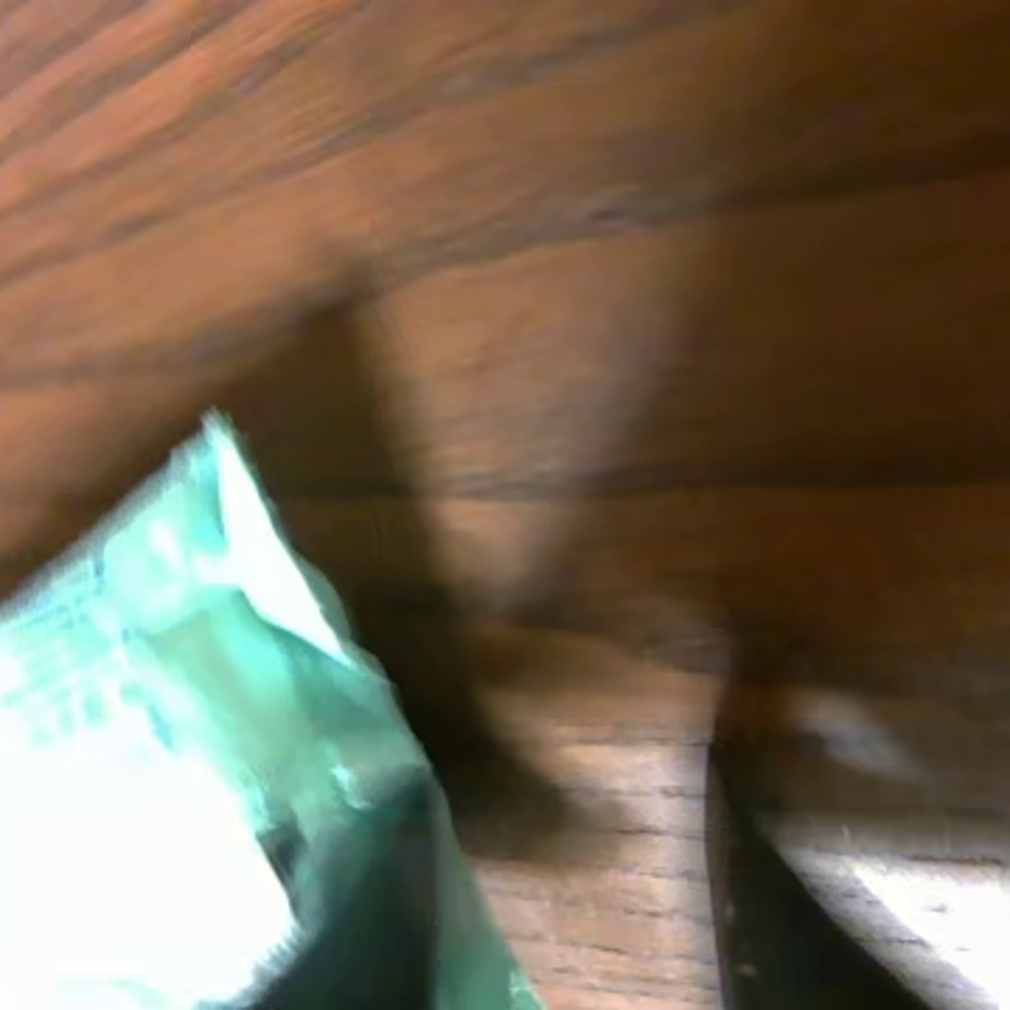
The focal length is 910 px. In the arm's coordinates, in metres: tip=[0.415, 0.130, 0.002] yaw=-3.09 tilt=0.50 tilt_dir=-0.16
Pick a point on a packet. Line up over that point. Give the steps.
Packet: at (133, 786)
Where the gripper would land: (590, 773)
Offset right in the image ≈ -0.052 m
Offset up in the image ≈ -0.006 m
Image right, in the arm's axes = (cos(yaw), sin(yaw)) = (cos(-3.09), sin(-3.09)) = (-0.999, -0.052)
Image up, in the arm's axes = (-sin(yaw), cos(yaw)) = (0.052, -0.999)
Move = offset right × image right + offset up × image up = -0.052 × (-0.999, -0.052) + (-0.006) × (0.052, -0.999) = (0.052, 0.009) m
New position = tip + move = (0.415, 0.130) + (0.052, 0.009) = (0.467, 0.139) m
Distance to move = √(0.052² + 0.009²) = 0.053 m
Already lined up (within 0.02 m)? 0.053 ≥ 0.02, so no
